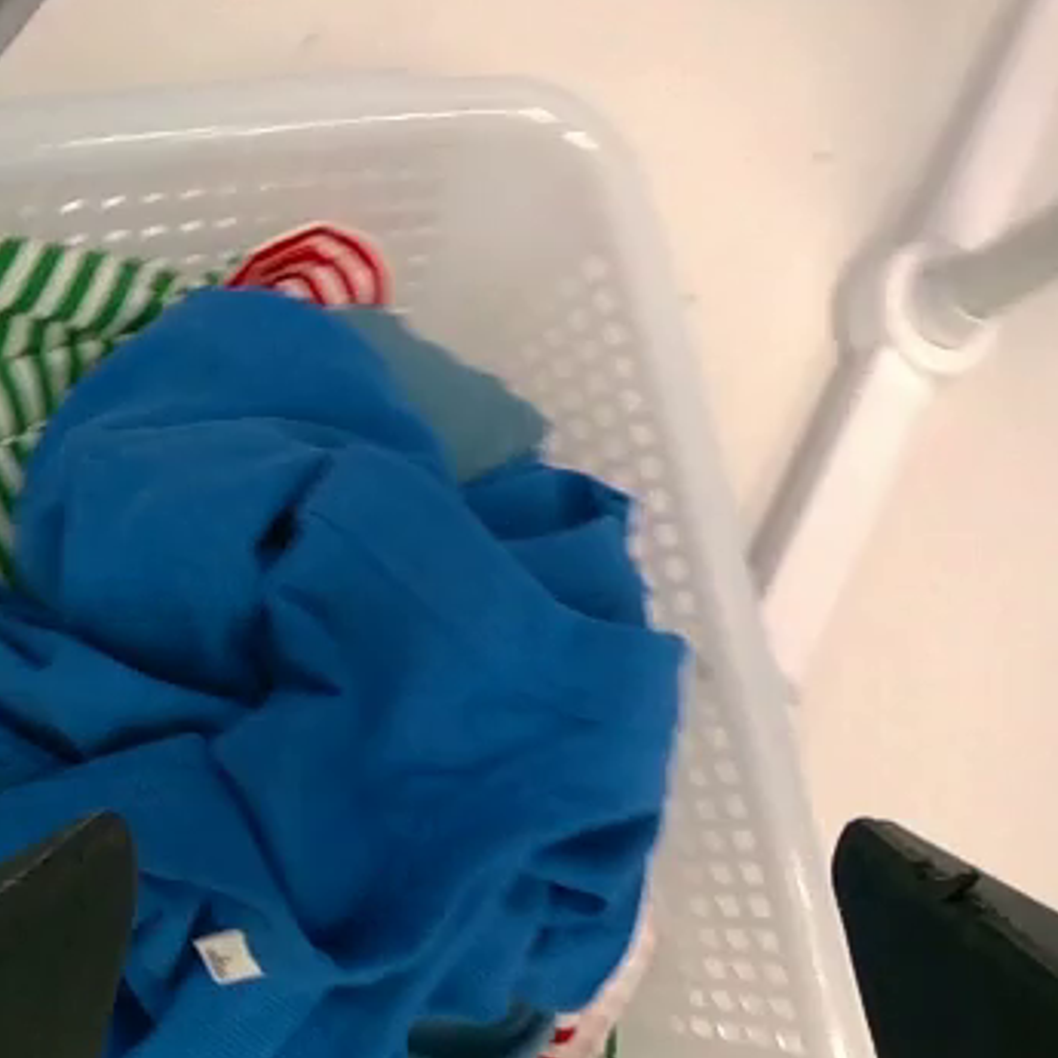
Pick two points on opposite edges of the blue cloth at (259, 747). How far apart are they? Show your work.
Actual size ≈ 17.5 cm
Opposite edges: (36, 449), (462, 1019)
Size in pixels = √((462 − 36)² + (1019 − 449)²) = 712 px
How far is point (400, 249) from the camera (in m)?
0.374
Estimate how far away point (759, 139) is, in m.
0.480
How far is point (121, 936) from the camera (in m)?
0.140
